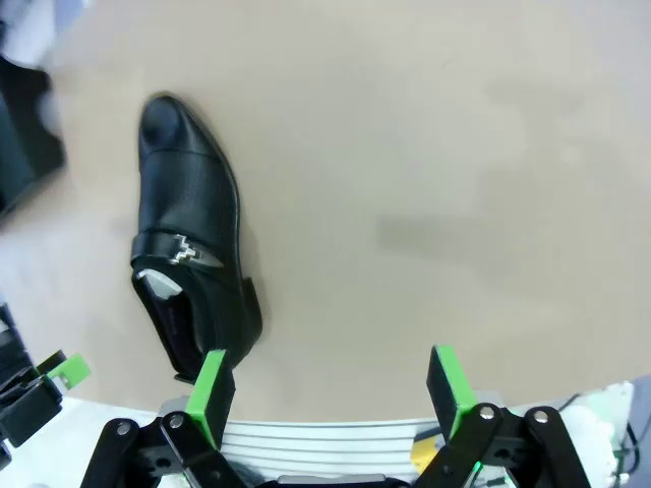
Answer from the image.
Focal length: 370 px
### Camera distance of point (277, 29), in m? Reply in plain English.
The estimated depth of point (277, 29) from the camera is 0.282 meters.

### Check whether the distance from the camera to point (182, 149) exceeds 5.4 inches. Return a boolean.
true

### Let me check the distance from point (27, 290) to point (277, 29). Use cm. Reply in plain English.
Straight-line distance, point (27, 290) to point (277, 29): 65.2 centimeters.

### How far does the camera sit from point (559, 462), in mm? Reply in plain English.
Looking through the camera, point (559, 462) is about 66 millimeters away.

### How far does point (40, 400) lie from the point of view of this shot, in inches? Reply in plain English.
Point (40, 400) has a depth from the camera of 8.1 inches.

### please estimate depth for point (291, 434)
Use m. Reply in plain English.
In this image, the depth of point (291, 434) is roughly 0.593 meters.

